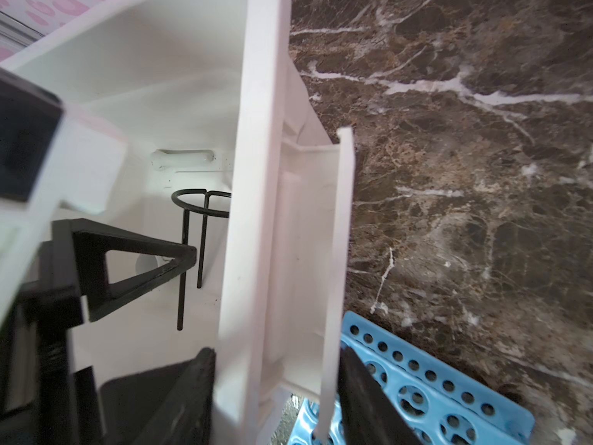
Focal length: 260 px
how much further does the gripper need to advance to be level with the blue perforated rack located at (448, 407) 22 millimeters
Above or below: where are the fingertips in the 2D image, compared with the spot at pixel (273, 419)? above
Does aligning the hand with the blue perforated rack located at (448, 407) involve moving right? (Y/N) Y
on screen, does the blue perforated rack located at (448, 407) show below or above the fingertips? below
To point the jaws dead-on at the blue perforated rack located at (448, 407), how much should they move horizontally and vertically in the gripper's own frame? right: 100 millimeters / down: 70 millimeters
